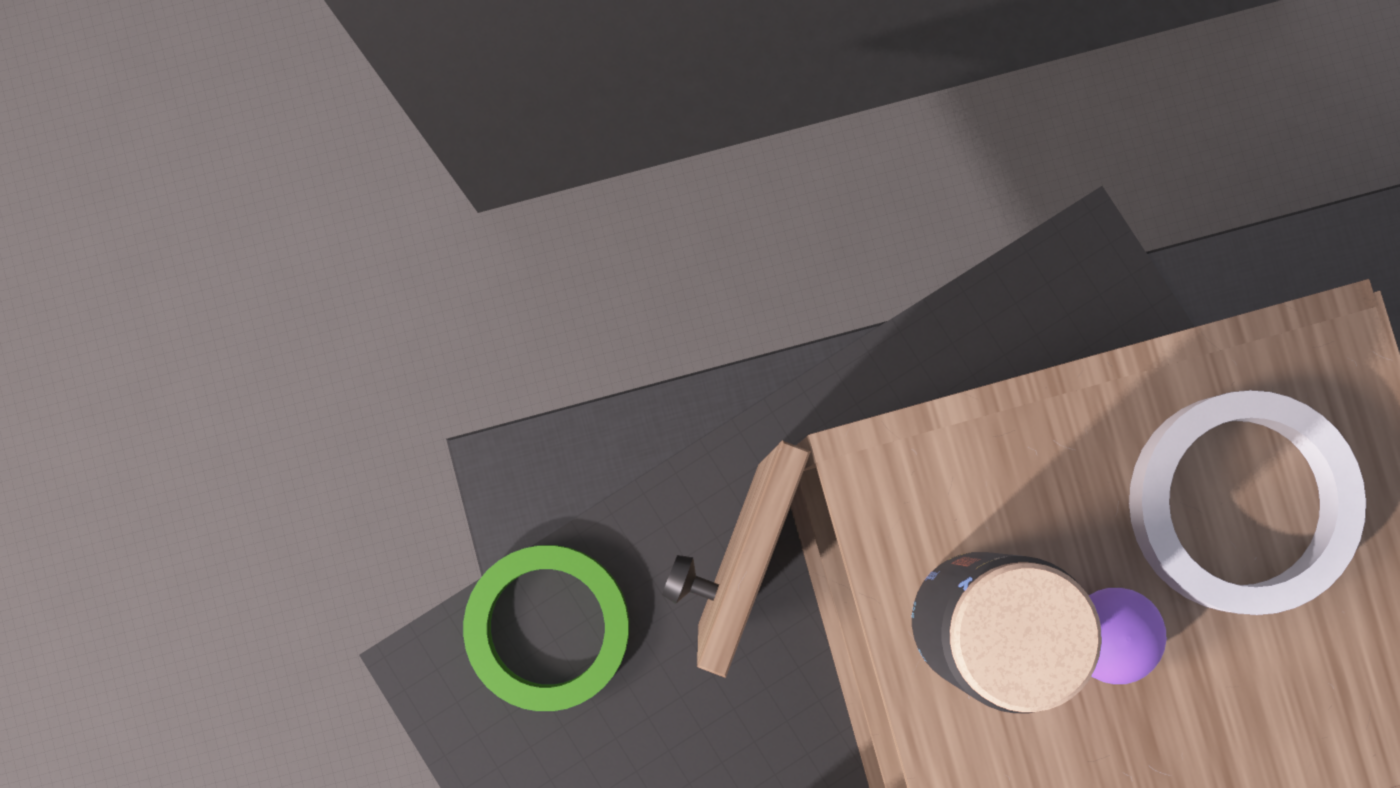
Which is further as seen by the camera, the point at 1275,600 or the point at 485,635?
the point at 485,635

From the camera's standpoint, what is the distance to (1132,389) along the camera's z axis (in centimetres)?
83.7

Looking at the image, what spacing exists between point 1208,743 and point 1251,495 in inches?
4.54

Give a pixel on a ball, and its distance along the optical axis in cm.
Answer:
(1127, 635), 78.6 cm

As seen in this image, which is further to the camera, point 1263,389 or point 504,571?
point 504,571

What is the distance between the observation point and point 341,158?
2.109m

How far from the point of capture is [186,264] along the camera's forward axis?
6.891 feet

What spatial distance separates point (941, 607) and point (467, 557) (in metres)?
1.395

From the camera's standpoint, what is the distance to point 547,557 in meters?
1.159

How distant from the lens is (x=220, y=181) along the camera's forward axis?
2107 mm

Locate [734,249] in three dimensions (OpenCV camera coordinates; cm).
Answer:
(4.0, -16.8, 210.1)

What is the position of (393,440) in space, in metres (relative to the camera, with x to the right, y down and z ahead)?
(-0.354, 0.054, 2.086)

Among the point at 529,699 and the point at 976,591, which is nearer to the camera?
the point at 976,591

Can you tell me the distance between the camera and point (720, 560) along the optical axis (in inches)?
46.56

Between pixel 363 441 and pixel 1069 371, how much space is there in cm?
137.0

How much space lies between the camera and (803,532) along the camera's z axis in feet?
3.841

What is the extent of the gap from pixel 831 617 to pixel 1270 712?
38.3 cm

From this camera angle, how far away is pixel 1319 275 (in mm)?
1198
